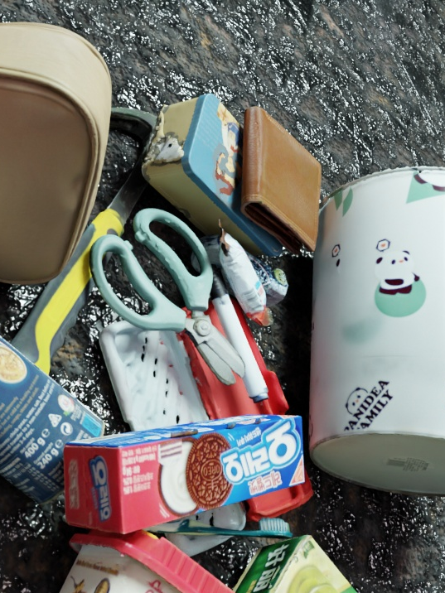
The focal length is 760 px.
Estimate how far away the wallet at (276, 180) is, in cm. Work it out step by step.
Edge pixels: (250, 107), (311, 251)
True size parallel to the image plane ≈ 14.9 cm
Size in pixels = √((311 - 250)² + (251 - 107)²) = 156 px
Distance from the camera = focal length · true size / size in pixels = 760 · 14.9 / 156 = 72.6 cm
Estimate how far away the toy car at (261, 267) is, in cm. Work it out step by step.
Edge pixels: (191, 257), (281, 300)
True size parallel to the image plane ≈ 9.7 cm
Size in pixels = √((281 - 191)² + (300 - 257)²) = 100 px
Distance from the camera = focal length · true size / size in pixels = 760 · 9.7 / 100 = 73.7 cm
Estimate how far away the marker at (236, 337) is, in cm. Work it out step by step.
Edge pixels: (213, 274), (263, 401)
True size parallel to the image plane ≈ 12.0 cm
Size in pixels = √((263 - 213)² + (401 - 274)²) = 136 px
Distance from the camera = focal length · true size / size in pixels = 760 · 12.0 / 136 = 67.1 cm
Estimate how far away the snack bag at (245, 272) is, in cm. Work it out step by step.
Edge pixels: (220, 230), (267, 325)
True size parallel to the image plane ≈ 9.7 cm
Size in pixels = √((267 - 220)² + (325 - 230)²) = 106 px
Distance from the camera = focal length · true size / size in pixels = 760 · 9.7 / 106 = 69.5 cm
